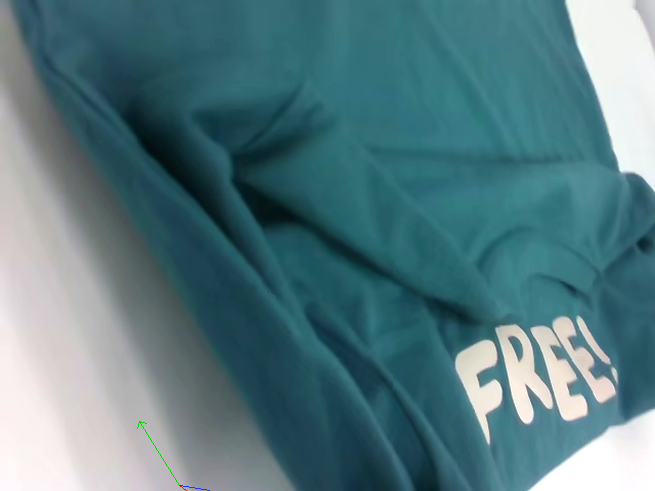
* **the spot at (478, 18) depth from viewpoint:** 42.7 cm.
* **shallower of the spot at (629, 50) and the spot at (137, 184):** The spot at (137, 184).
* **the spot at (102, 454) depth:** 17.0 cm.
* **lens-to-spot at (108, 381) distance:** 17.8 cm.
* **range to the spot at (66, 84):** 18.7 cm.
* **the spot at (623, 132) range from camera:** 61.8 cm.
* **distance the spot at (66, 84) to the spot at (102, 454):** 10.8 cm.
